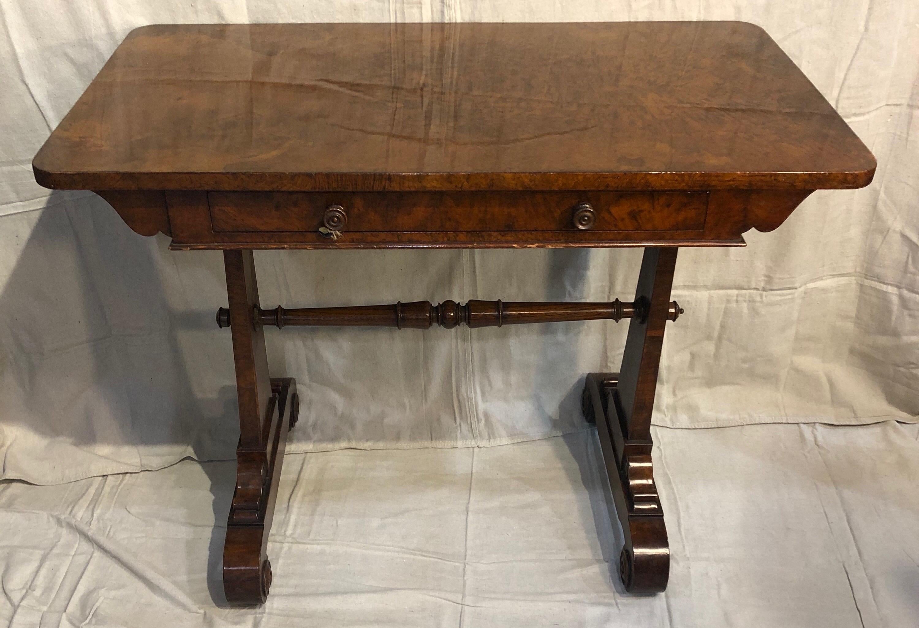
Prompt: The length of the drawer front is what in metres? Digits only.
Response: 0.53

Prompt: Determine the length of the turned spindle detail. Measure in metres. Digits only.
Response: 0.63

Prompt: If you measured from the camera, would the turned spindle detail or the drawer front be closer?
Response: drawer front

